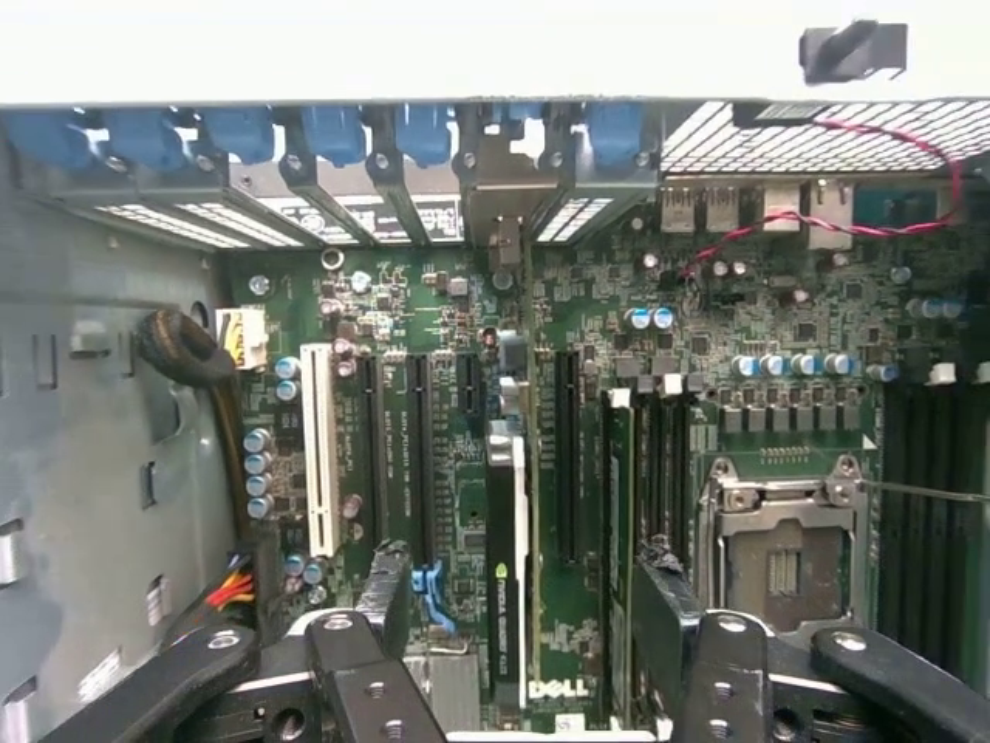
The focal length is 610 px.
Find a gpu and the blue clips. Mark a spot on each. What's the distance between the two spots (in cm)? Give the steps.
Gpu: pixel (509, 556), depth ≈ 19.0 cm
Blue clips: pixel (333, 136), depth ≈ 12.9 cm
Difference across the image ≈ 11.4 cm
Depth difference = 19.0 - 12.9 = 6.1 cm
Straight-line distance = √(difference across the image² + depth difference²) = √(11.4² + 6.1²) = 12.9 cm
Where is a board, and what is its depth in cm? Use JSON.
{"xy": [696, 372], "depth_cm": 25.9}
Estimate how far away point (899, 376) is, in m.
0.258
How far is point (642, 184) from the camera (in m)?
0.145
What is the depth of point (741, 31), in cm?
10.2
